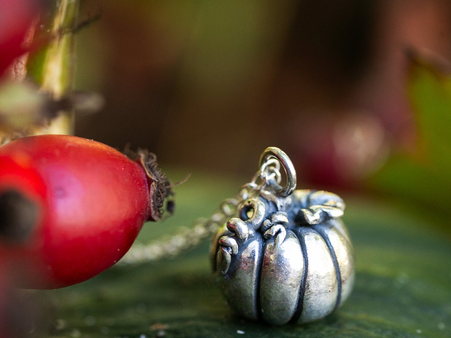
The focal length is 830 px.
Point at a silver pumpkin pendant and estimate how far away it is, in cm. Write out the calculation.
Pixel: (283, 248)
Opposite edges: (271, 147), (290, 322)
Apparent size = √((290 − 271)² + (322 − 147)²) = 176 px
True size ≈ 1.5 cm
Distance = focal length × true size / apparent size = 830 × 1.5 / 176 = 7.1 cm
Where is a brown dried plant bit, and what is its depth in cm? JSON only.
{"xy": [155, 184], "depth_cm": 6.8}
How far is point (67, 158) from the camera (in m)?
0.060
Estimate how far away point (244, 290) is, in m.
0.071
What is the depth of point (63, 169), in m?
0.060
